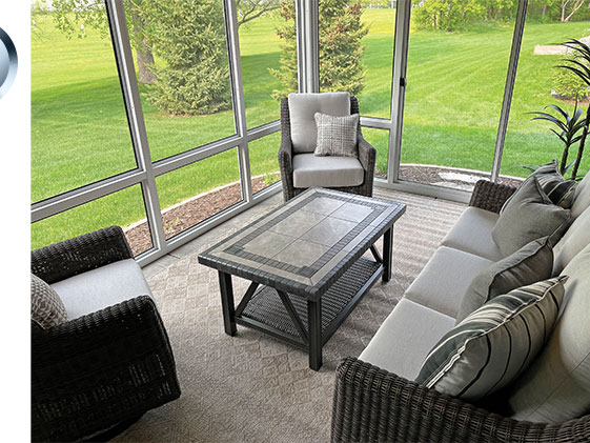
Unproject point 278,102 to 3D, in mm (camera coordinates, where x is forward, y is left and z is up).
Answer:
(4488, 165, 1215)

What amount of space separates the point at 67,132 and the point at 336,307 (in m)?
2.15

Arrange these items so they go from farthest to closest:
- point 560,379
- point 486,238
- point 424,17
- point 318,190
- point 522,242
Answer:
1. point 424,17
2. point 318,190
3. point 486,238
4. point 522,242
5. point 560,379

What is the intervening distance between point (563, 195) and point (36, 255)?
2.39 metres

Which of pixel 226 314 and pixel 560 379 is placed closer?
pixel 560 379

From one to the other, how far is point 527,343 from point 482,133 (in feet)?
10.1

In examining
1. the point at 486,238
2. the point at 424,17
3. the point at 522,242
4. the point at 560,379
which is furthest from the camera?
the point at 424,17

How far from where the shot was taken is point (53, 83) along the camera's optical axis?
9.43 feet

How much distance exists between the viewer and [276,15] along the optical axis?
4.07 meters

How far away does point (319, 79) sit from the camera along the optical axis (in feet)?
13.9

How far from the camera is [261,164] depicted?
13.6 feet

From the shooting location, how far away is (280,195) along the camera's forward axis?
415 centimetres

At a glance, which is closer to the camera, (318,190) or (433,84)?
(318,190)

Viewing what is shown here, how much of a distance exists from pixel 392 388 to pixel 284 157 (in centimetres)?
235

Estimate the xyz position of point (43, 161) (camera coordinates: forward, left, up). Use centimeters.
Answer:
(280, 154, 37)

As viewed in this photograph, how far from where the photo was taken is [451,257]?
201cm

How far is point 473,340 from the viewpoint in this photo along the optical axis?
1.04 meters

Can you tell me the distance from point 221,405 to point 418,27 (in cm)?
325

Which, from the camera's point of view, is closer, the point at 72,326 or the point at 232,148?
the point at 72,326

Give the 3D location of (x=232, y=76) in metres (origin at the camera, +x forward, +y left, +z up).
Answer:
(3.52, 0.49, 1.15)

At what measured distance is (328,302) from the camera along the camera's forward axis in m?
2.36

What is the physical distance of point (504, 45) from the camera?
3312 millimetres

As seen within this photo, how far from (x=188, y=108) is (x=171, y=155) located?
613 millimetres
